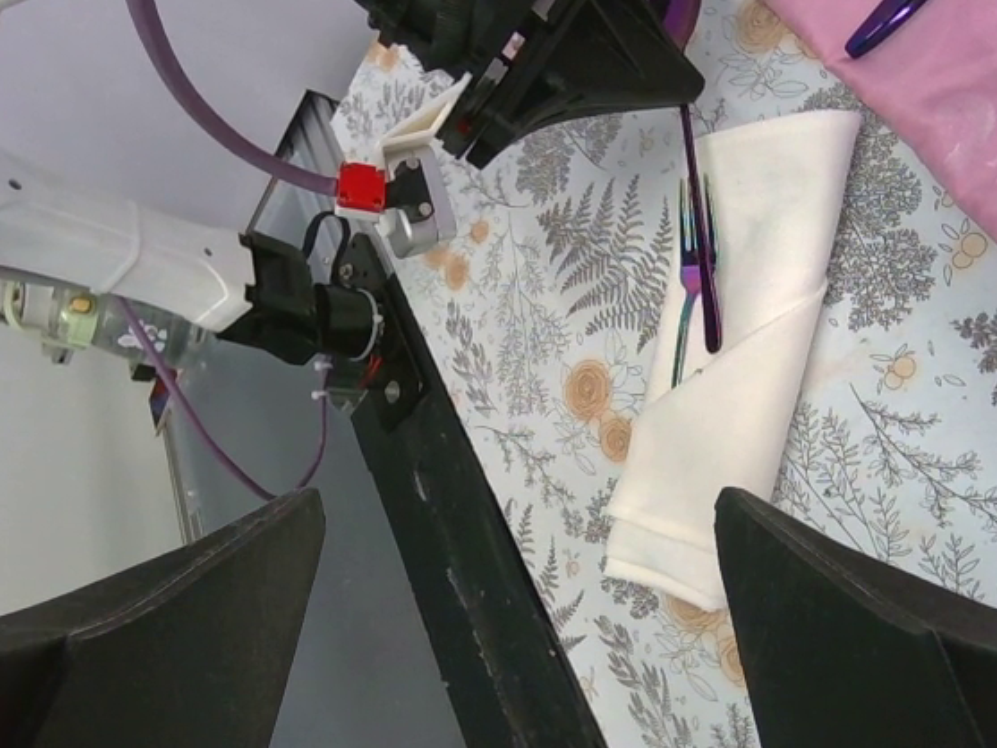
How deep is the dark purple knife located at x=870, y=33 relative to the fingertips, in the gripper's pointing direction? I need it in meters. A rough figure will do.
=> 0.28
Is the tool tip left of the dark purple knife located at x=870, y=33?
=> yes
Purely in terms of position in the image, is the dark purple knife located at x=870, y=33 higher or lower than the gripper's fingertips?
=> higher
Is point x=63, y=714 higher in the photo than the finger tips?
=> no
